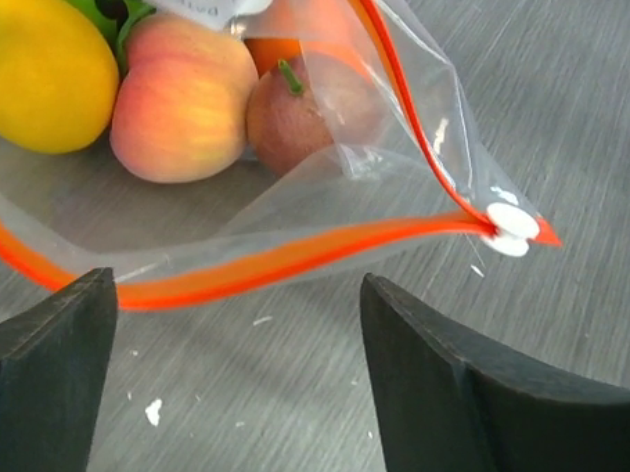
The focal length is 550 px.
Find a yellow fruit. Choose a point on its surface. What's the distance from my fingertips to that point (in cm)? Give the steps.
Where the fingertips would meet: at (237, 282), depth ≈ 14.9 cm
Yellow fruit: at (38, 76), depth ≈ 21.5 cm
Forward = object depth - fingertip depth = 21.5 - 14.9 = 6.6 cm
Right of the fingertips ≈ -8.0 cm
Down from the fingertips ≈ -7.4 cm
Distance = sqrt(forward^2 + right^2 + down^2) = sqrt(6.6^2 + (-8.0)^2 + (-7.4)^2) = 12.7 cm
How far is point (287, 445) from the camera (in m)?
0.23
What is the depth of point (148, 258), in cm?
26.6
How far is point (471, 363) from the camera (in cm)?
8.4
